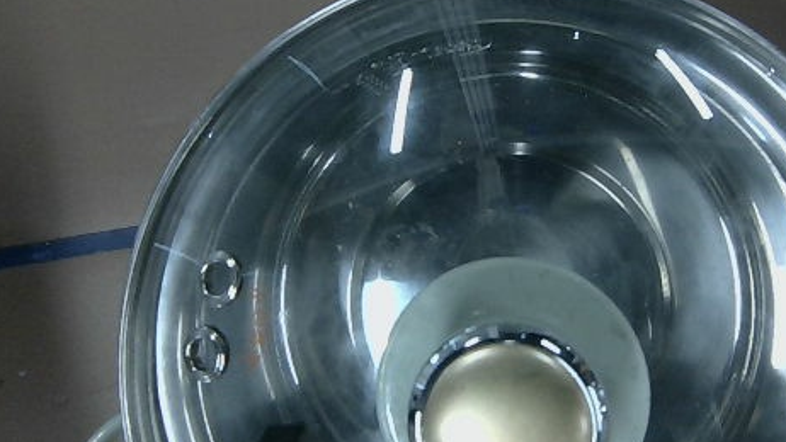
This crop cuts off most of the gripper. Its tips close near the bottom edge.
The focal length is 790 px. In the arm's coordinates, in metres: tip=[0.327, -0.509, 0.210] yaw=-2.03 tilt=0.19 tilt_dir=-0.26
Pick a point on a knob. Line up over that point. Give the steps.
Knob: at (506, 425)
Spot straight below the gripper: (541, 420)
Error right in the picture ≈ -0.008 m
Error up in the picture ≈ 0.000 m
Picture right, in the arm's axes = (cos(yaw), sin(yaw)) = (cos(-2.03), sin(-2.03)) = (-0.443, -0.896)
Picture up, in the arm's axes = (-sin(yaw), cos(yaw)) = (0.896, -0.443)
Move = error right × picture right + error up × picture up = -0.008 × (-0.443, -0.896) + 0.000 × (0.896, -0.443) = (0.004, 0.007) m
Goal = tip + move = (0.327, -0.509) + (0.004, 0.007) = (0.331, -0.502) m
Distance to move = √(0.004² + 0.007²) = 0.008 m
Lined up before the move (within 0.02 m)? 0.008 < 0.02, so yes
